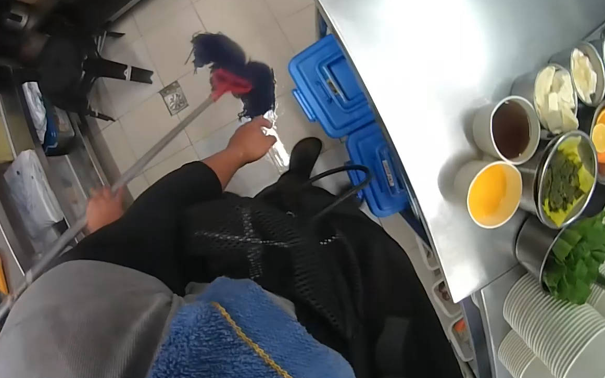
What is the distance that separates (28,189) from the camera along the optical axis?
0.83 metres

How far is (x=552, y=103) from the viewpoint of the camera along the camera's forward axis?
40.5 cm

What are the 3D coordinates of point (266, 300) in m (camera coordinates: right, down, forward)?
(-0.014, 0.046, 0.125)

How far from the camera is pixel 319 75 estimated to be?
2.858ft

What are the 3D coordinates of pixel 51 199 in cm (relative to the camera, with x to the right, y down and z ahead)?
(-88.3, 7.3, 88.9)

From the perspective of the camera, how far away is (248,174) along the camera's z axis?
109.0 cm

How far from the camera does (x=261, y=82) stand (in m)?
1.33

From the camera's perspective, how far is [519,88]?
485 mm

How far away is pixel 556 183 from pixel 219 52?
52.97 inches

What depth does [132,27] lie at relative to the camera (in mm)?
1305

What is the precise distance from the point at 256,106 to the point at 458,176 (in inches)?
41.01

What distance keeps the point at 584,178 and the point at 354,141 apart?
673mm

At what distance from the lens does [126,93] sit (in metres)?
1.38

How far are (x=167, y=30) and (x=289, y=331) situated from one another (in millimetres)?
1579

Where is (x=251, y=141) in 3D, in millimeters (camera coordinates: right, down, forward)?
(-93, -87, 577)

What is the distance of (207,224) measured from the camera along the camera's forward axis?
0.845 feet
